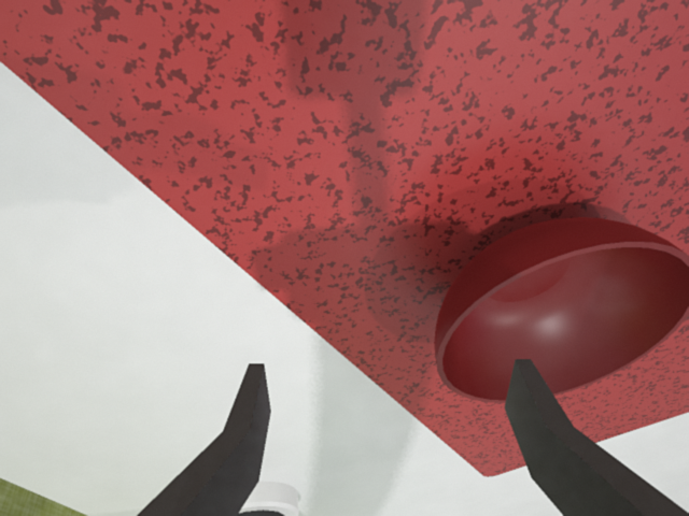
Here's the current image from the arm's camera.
**Question:** Compare the depth of the bowl at [560, 305] and the point at [152, 290]. Which is farther?
A. the point at [152, 290]
B. the bowl at [560, 305]
**Answer:** B.

**Question:** Compare the depth of the point at [114, 115] and the point at [312, 387]; which is closer to the camera?
A. the point at [114, 115]
B. the point at [312, 387]
**Answer:** A.

**Question:** How far from the camera would you say the point at [341, 448] is?
A. 41 centimetres
B. 21 centimetres
C. 81 centimetres
**Answer:** A.

**Question:** Does the point at [496, 43] lie beyond 10 centimetres of the camera?
A. Yes
B. No
**Answer:** A.

**Question:** How far off is the point at [339, 41] from whoever took this picture?
A. 7 centimetres
B. 16 centimetres
C. 5 centimetres
D. 11 centimetres
**Answer:** B.

